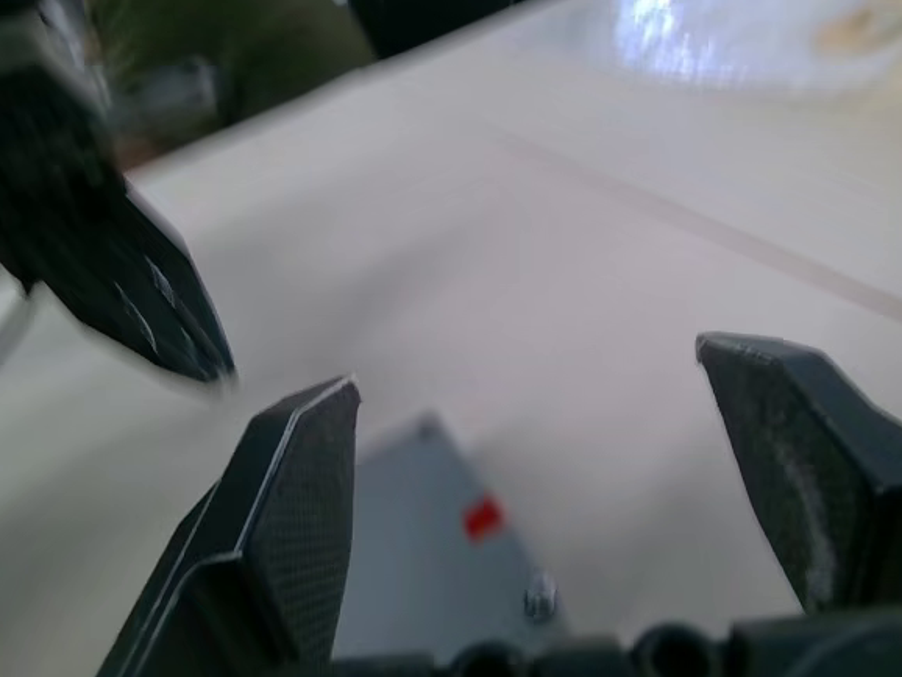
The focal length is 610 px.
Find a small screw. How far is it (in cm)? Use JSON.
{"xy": [540, 593], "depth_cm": 17.0}
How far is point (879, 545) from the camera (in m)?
0.06
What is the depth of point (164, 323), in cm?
18.0
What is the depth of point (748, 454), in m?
0.09
